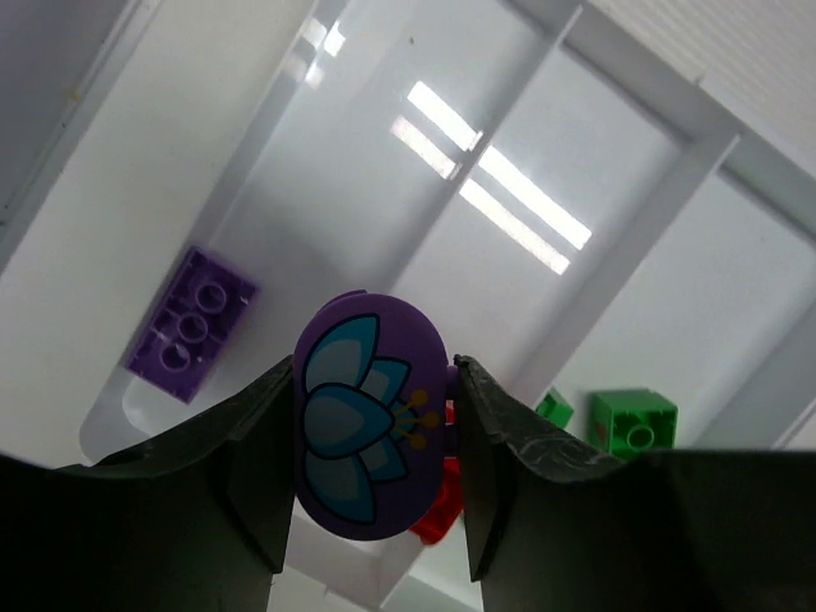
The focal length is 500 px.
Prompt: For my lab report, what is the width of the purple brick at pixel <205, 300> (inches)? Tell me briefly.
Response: The purple brick at pixel <205, 300>: about 1.2 inches.

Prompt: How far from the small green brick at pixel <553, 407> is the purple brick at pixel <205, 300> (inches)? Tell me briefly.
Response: roughly 6.3 inches

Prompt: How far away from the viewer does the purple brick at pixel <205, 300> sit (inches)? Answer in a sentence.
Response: It's about 8.3 inches away.

